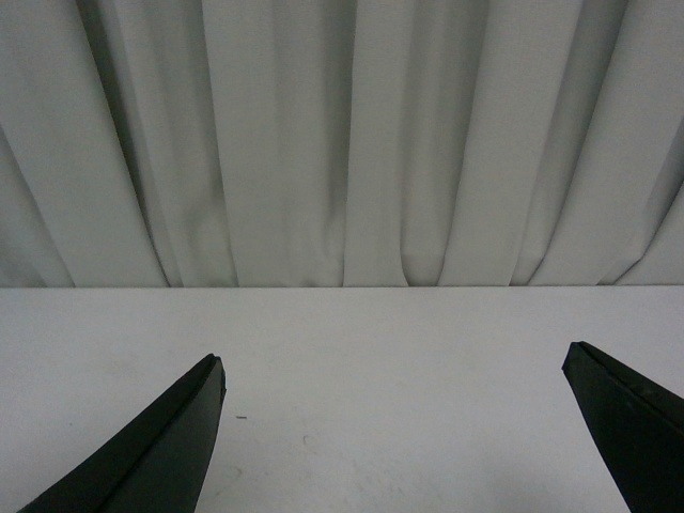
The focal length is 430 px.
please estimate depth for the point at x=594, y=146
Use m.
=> About 0.447 metres from the camera.
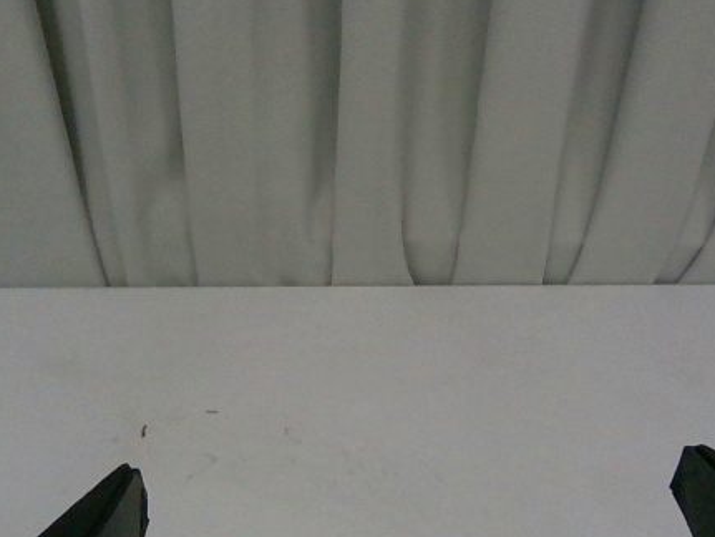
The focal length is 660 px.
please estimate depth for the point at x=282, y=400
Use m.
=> About 0.532 metres from the camera.
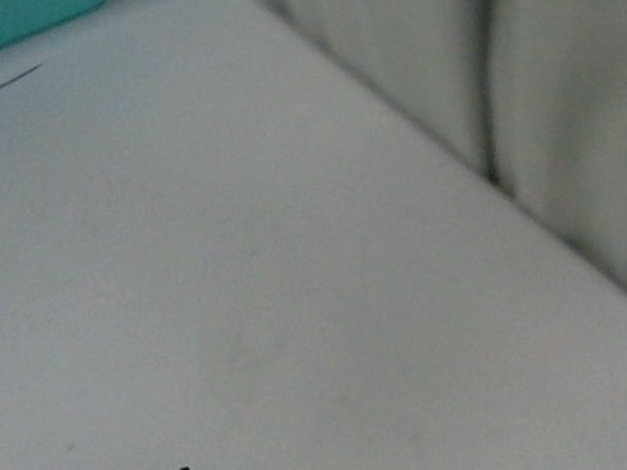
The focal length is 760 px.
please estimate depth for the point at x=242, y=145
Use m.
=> About 0.430 metres from the camera.
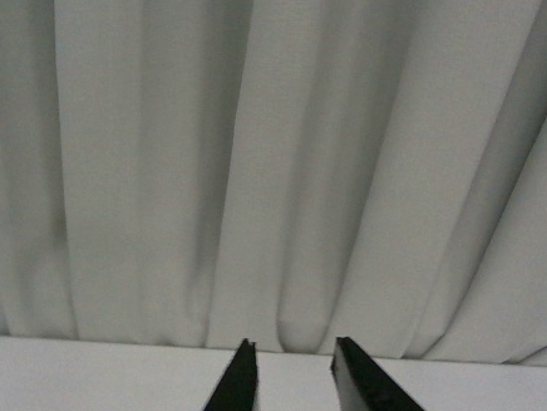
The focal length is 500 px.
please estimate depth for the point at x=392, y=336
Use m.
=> About 0.540 metres from the camera.
